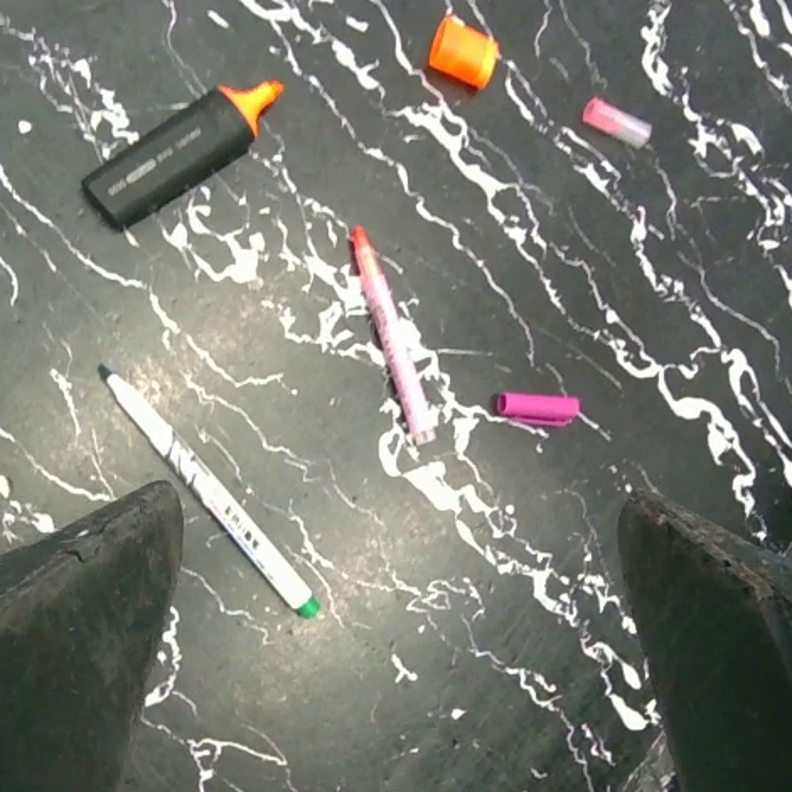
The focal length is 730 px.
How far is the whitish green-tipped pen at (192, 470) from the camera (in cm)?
30.0
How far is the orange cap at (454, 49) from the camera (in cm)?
37.0
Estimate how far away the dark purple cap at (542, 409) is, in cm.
37.8
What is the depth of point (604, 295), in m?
0.398
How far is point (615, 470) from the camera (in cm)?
38.6
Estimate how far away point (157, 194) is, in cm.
30.6
